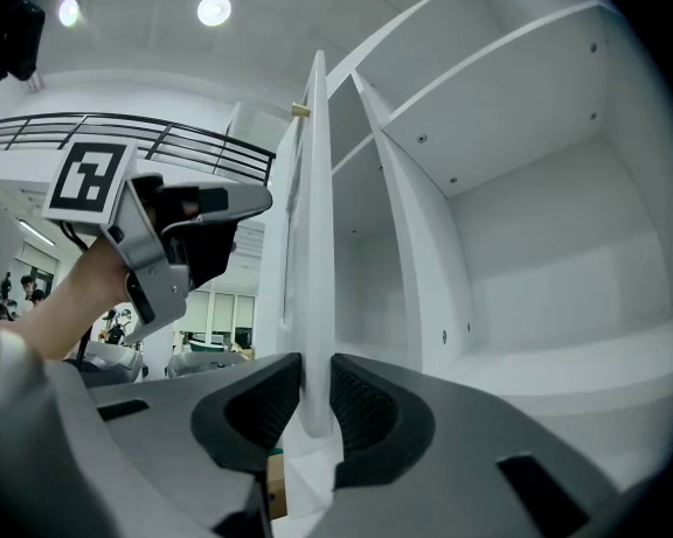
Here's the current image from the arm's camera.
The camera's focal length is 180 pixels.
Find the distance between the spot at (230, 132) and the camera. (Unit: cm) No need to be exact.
249 cm

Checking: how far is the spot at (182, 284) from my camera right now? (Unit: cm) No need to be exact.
11 cm

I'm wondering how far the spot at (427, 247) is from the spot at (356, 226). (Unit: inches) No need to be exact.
12 in

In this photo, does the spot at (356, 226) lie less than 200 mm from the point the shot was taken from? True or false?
false

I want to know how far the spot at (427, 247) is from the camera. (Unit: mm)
184 mm

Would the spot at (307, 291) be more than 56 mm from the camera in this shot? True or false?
true

